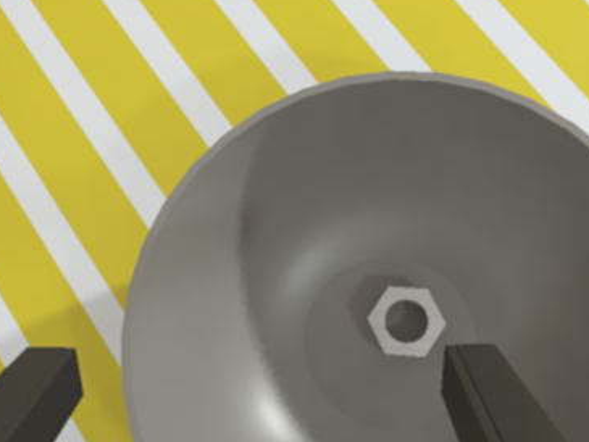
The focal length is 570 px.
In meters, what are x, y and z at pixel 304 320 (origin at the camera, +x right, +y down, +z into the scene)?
(0.004, 0.042, 0.232)

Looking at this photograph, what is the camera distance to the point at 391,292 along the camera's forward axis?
0.22 metres

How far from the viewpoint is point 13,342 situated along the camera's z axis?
0.818 feet

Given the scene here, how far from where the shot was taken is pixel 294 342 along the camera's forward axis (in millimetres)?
230

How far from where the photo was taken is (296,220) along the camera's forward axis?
22.7cm

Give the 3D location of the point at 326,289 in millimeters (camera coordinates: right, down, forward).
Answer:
(14, 29, 234)

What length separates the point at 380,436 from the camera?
21.8 centimetres

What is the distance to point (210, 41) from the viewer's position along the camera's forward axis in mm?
270

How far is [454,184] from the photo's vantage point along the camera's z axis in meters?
0.22

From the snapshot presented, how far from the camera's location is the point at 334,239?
0.23 m
